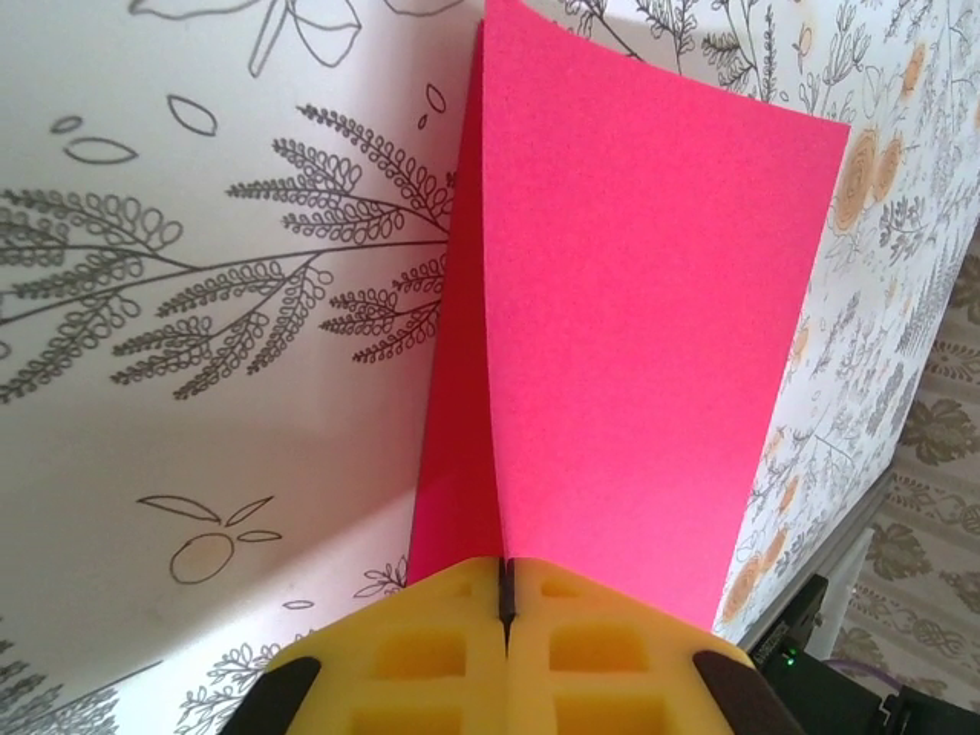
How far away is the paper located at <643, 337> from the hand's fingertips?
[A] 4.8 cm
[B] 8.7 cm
A
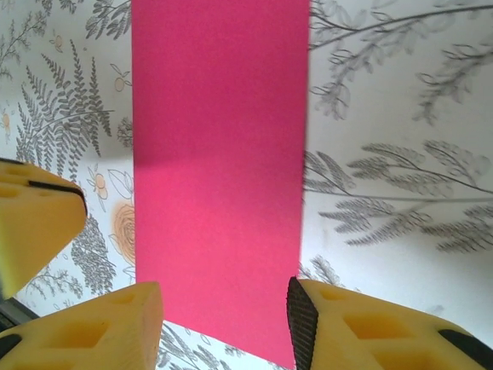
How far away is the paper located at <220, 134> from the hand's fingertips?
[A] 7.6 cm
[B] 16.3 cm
A
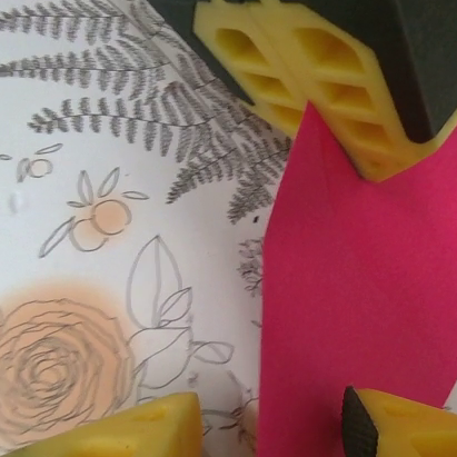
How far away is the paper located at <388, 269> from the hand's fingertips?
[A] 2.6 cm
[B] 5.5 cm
B
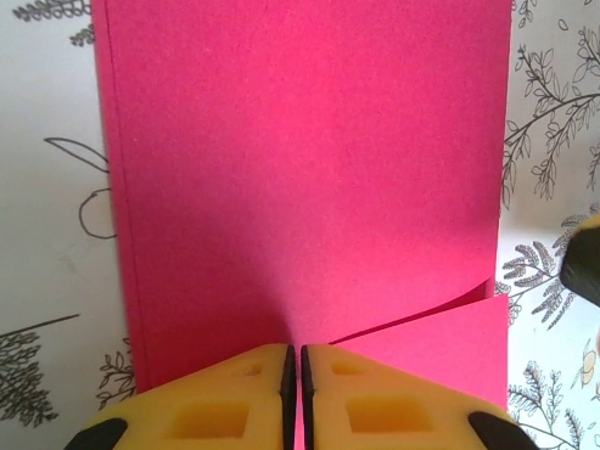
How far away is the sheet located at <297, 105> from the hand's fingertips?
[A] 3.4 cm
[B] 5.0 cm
B
